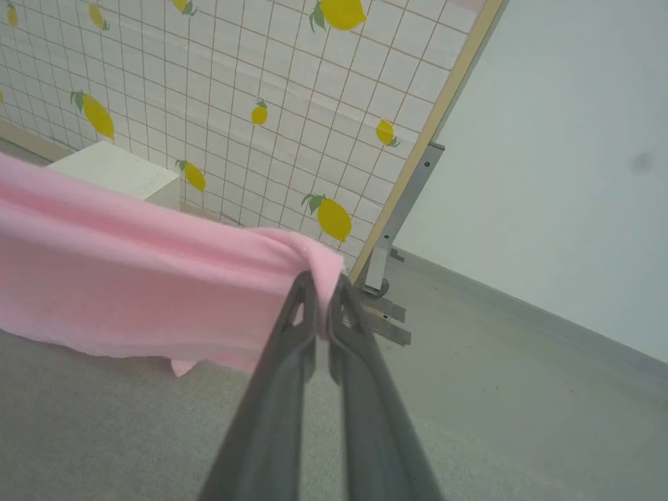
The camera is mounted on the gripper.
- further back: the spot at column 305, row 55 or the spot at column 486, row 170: the spot at column 486, row 170
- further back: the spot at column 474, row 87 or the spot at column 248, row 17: the spot at column 474, row 87
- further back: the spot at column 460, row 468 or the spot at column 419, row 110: the spot at column 419, row 110
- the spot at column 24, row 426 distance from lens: 19.3 cm
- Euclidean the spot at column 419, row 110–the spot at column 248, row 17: 31.9 cm
